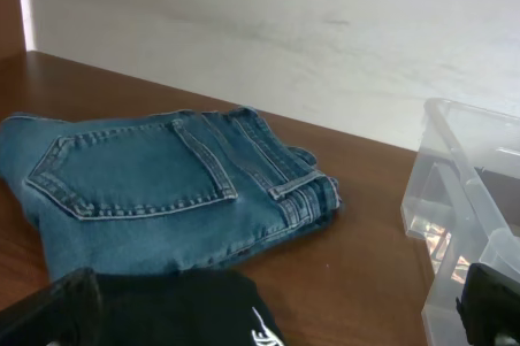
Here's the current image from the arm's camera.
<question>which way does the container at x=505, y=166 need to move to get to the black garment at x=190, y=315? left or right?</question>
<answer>left</answer>
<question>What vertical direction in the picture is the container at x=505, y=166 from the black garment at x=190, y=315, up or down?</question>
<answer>up</answer>
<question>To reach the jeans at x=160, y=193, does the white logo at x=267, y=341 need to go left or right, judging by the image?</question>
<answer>left</answer>
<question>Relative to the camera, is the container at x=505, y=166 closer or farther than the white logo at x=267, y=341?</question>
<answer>farther</answer>
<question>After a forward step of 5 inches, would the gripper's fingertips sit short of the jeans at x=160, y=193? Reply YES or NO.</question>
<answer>YES</answer>
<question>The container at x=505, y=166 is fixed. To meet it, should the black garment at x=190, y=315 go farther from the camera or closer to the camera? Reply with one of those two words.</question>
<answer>farther</answer>
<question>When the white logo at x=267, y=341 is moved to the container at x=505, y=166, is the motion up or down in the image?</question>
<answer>up</answer>
